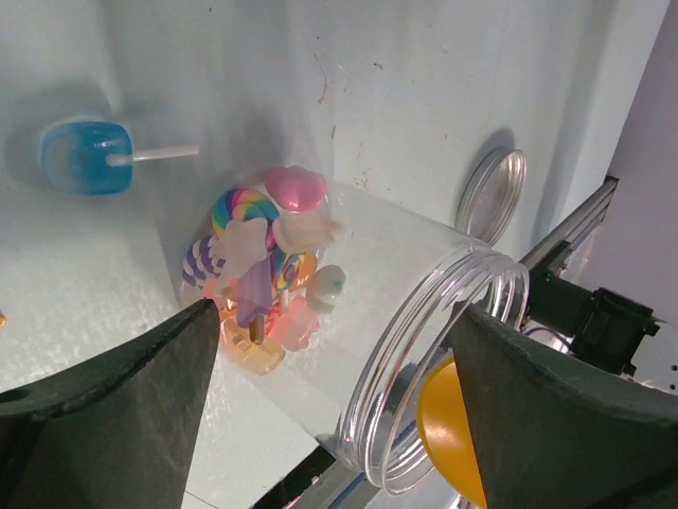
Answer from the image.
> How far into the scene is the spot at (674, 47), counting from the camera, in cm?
The camera is 61.9 cm from the spot at (674, 47).
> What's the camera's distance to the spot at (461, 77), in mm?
260 mm from the camera.
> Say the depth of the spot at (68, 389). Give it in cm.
That's 7.7 cm.
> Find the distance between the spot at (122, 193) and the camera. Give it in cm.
Its depth is about 14.0 cm.
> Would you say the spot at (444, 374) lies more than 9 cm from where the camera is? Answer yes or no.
Yes
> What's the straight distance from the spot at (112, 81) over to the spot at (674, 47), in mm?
About 758 mm.
